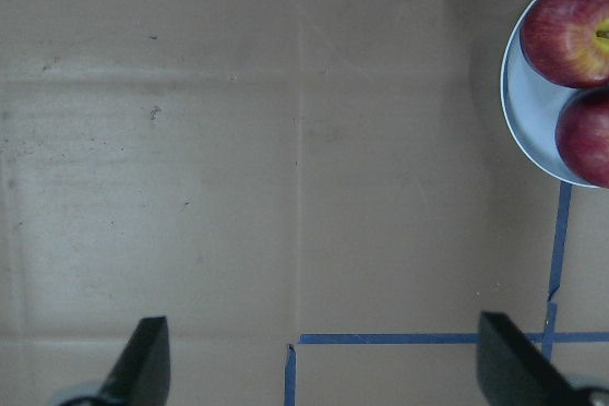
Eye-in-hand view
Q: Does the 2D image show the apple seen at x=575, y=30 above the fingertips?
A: yes
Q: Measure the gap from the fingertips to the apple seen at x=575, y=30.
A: 29.5 centimetres
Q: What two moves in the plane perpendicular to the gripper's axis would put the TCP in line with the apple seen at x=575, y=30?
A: right by 18.5 centimetres, up by 11.7 centimetres
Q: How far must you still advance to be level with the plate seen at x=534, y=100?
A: 26.2 centimetres
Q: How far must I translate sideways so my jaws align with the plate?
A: right by 19.1 centimetres
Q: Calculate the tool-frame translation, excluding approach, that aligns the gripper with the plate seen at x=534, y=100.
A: right by 19.1 centimetres, up by 6.8 centimetres
